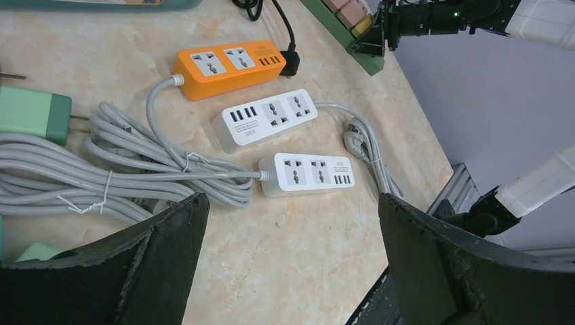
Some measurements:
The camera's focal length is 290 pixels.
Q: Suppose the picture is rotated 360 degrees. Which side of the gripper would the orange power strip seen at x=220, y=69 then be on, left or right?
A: Left
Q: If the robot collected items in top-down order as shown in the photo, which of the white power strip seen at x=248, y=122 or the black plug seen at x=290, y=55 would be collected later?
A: The white power strip
